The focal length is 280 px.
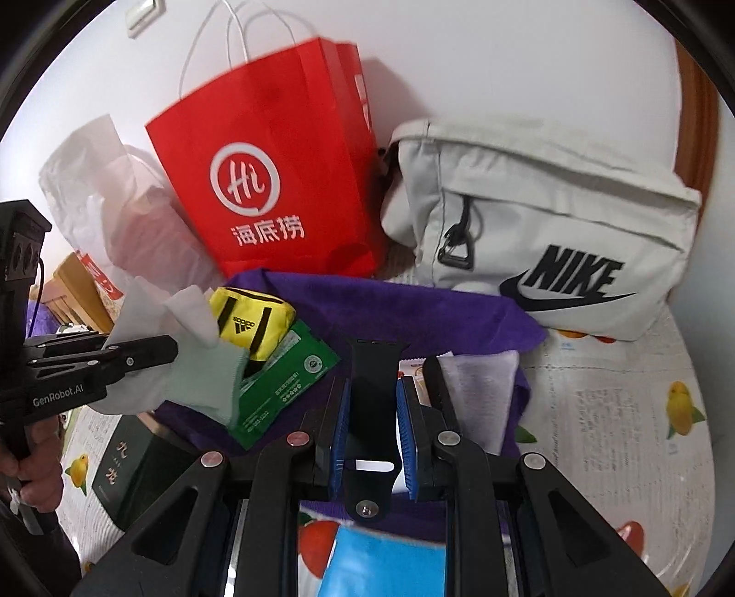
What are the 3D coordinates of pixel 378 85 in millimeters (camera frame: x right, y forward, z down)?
(6, 253, -266)

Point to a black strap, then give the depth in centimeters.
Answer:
(372, 391), 12.3 centimeters

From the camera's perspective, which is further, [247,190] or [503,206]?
[247,190]

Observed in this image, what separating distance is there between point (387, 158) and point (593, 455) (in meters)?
0.36

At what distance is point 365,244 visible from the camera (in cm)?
29.2

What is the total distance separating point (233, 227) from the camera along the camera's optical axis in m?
0.29

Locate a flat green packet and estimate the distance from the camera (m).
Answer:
(285,391), 0.241 m

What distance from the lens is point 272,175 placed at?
23.7cm

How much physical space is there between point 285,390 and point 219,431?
0.264 feet

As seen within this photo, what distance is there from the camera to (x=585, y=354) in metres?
0.22

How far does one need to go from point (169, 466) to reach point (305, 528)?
0.13m

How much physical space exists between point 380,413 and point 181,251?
0.36 m

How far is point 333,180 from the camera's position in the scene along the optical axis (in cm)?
23.9

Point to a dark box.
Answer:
(133, 469)

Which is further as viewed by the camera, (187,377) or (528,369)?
(528,369)

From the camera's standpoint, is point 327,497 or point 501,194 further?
point 501,194

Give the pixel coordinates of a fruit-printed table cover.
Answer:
(620, 413)

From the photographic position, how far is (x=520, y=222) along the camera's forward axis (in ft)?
0.63

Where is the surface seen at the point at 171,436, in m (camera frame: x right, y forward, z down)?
(-0.173, 0.180, 0.106)

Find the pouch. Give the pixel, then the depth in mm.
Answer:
(251,322), 279 mm

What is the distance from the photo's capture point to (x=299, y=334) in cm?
26.1

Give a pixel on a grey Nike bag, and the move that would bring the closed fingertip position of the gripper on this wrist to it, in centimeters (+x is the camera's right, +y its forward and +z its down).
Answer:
[551, 230], offset (14.0, 5.5, -10.1)

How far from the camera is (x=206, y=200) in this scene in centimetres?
26.6
